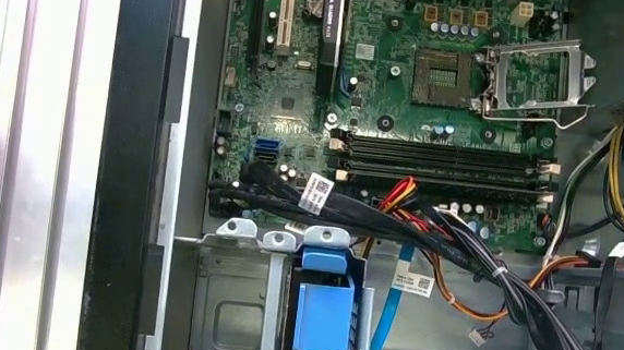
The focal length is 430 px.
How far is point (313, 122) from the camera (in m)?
0.309
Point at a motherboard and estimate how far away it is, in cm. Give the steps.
Location: (359, 79)
Edge pixels: (221, 92), (554, 112)
Size in the image = √((554 - 221)² + (112 - 92)²) = 334 px
Physical size ≈ 23.4 cm
Distance from the camera = focal length × physical size / size in the image = 430 × 23.4 / 334 = 30.1 cm
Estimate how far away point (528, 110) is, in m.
0.303
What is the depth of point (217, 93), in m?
0.309
